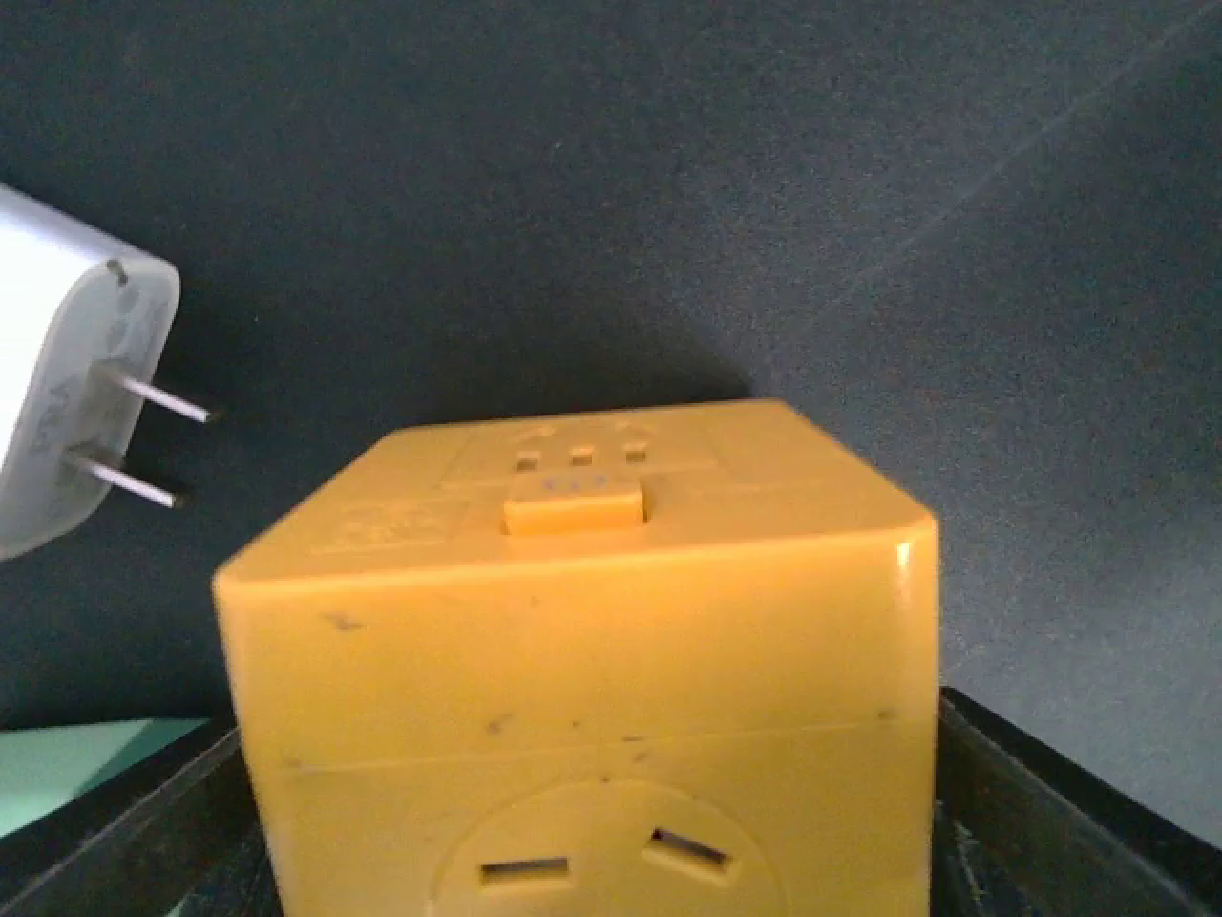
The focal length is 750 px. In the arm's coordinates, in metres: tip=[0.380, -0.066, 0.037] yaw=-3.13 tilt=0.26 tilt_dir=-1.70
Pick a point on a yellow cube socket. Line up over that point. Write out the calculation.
Yellow cube socket: at (573, 631)
Where the gripper would land: (617, 722)
Offset right in the picture ~ -0.004 m
Offset up in the picture ~ 0.026 m
Picture right, in the arm's axes = (cos(yaw), sin(yaw)) = (cos(-3.13), sin(-3.13)) = (-1.000, -0.012)
Picture up, in the arm's axes = (-sin(yaw), cos(yaw)) = (0.012, -1.000)
Move = offset right * picture right + offset up * picture up = -0.004 * (-1.000, -0.012) + 0.026 * (0.012, -1.000) = (0.004, -0.026) m
Target = tip + move = (0.380, -0.066) + (0.004, -0.026) = (0.384, -0.092) m
Distance to move = sqrt(0.004**2 + (-0.026)**2) = 0.026 m
Lined up before the move (within 0.02 m)? 0.026 >= 0.02, so no
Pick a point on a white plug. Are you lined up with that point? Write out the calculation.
White plug: at (67, 411)
Where the gripper would land: (617, 722)
Offset right in the picture ~ -0.068 m
Offset up in the picture ~ 0.039 m
Picture right, in the arm's axes = (cos(yaw), sin(yaw)) = (cos(-3.13), sin(-3.13)) = (-1.000, -0.012)
Picture up, in the arm's axes = (-sin(yaw), cos(yaw)) = (0.012, -1.000)
Move = offset right * picture right + offset up * picture up = -0.068 * (-1.000, -0.012) + 0.039 * (0.012, -1.000) = (0.068, -0.038) m
Target = tip + move = (0.380, -0.066) + (0.068, -0.038) = (0.448, -0.104) m
Distance to move = sqrt(0.068**2 + (-0.038)**2) = 0.078 m
Lined up (within 0.02 m)? 0.078 >= 0.02, so no
